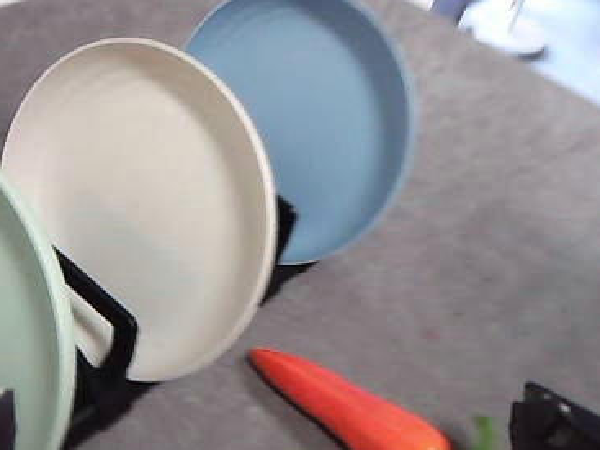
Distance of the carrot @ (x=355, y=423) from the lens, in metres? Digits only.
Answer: 0.451
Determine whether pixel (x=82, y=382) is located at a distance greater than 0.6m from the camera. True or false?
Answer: false
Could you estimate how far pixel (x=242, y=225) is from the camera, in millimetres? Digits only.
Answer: 416
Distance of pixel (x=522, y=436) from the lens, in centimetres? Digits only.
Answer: 12.5
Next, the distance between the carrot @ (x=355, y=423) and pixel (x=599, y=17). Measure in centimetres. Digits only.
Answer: 296.8
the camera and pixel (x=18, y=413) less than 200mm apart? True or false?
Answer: true
